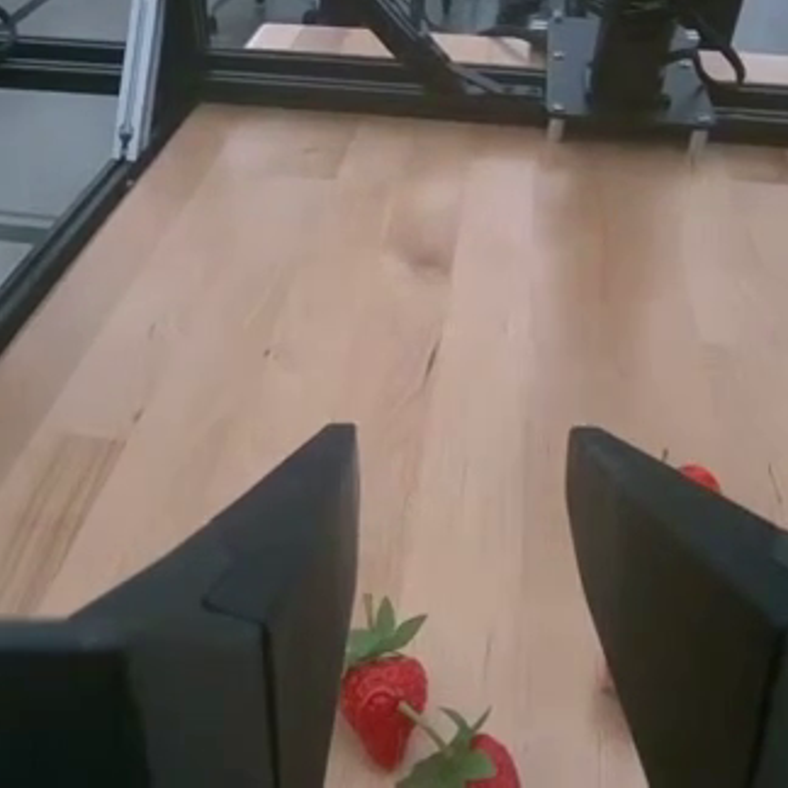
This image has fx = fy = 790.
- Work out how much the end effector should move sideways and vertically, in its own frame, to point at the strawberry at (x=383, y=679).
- Shift 9 millimeters to the left and 142 millimeters down.
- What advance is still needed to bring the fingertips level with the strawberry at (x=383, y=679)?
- About 113 millimeters along the axis.
